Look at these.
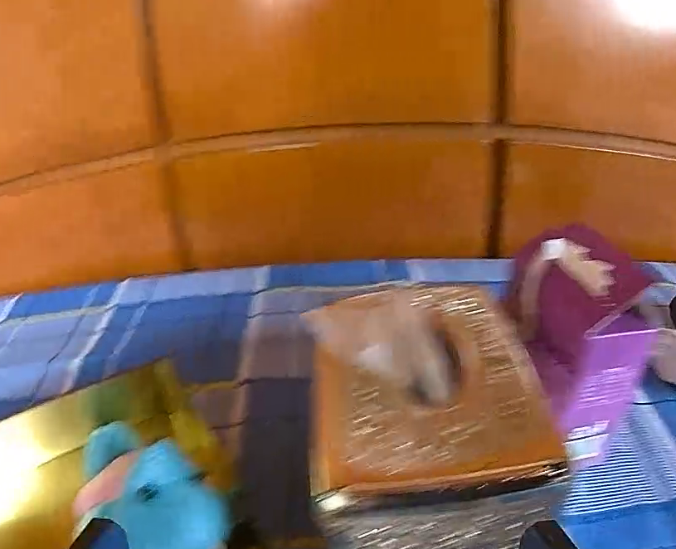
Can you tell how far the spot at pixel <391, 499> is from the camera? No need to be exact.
8 inches
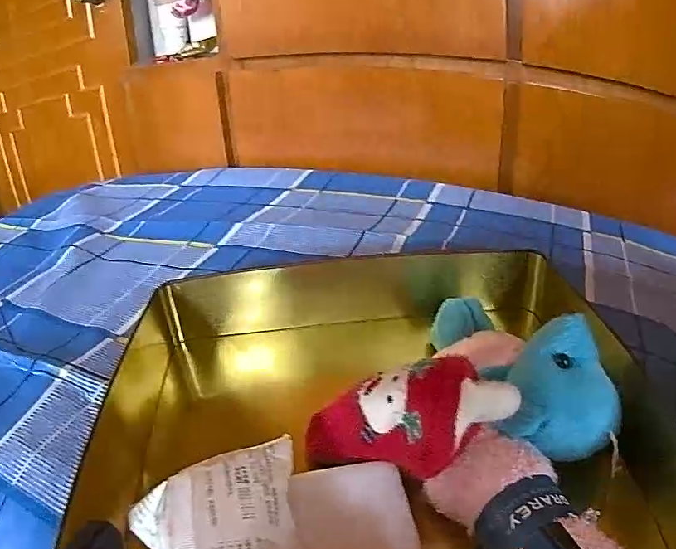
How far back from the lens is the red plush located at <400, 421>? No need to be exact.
9 inches
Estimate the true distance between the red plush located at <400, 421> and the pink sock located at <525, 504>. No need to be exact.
3 inches
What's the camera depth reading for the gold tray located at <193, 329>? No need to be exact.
14 inches
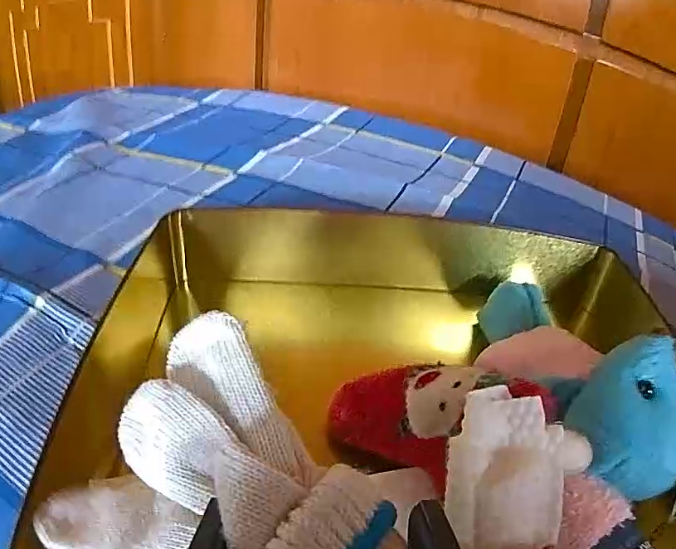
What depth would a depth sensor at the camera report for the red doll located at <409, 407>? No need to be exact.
7 inches
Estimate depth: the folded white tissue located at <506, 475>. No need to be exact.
5 inches
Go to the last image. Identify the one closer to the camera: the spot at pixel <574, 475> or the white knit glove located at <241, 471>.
the white knit glove located at <241, 471>
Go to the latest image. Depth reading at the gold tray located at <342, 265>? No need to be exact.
12 inches
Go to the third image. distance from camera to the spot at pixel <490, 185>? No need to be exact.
18 inches
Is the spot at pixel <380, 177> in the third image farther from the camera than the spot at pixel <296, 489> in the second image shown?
yes
